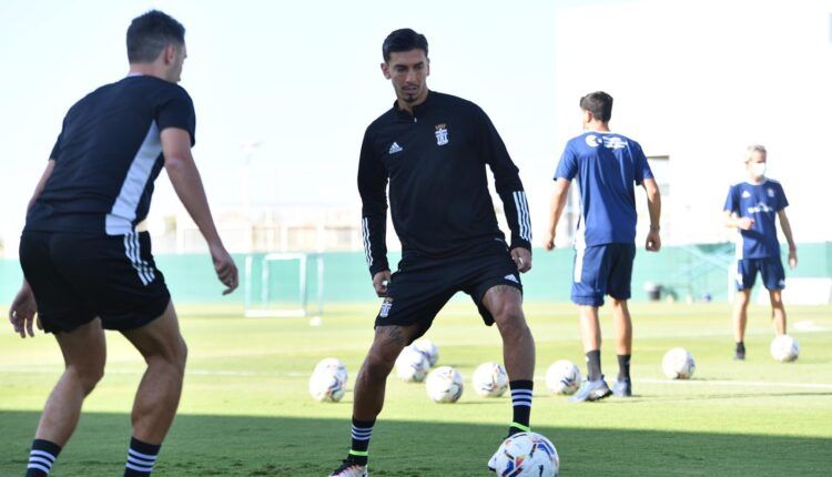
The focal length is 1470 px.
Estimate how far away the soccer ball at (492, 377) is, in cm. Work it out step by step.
Endpoints: (471, 379), (508, 379)
True size ≈ 30.4 cm
Size in the image = 508 - 471 = 37 px
Depth = focal length * true size / size in the image = 1470 * 30.4 / 37 = 1207.8 cm
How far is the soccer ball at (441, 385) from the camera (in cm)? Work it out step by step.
Endpoints: (425, 385), (463, 385)
True size ≈ 30.9 cm
Size in the image = 463 - 425 = 38 px
Depth = focal length * true size / size in the image = 1470 * 30.9 / 38 = 1195.3 cm
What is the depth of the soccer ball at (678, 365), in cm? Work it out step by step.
Endpoints: (661, 363), (695, 363)
True size ≈ 32.6 cm
Size in the image = 695 - 661 = 34 px
Depth = focal length * true size / size in the image = 1470 * 32.6 / 34 = 1409.5 cm
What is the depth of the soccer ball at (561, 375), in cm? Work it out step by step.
Endpoints: (545, 377), (582, 377)
True size ≈ 31.0 cm
Size in the image = 582 - 545 = 37 px
Depth = focal length * true size / size in the image = 1470 * 31.0 / 37 = 1231.6 cm
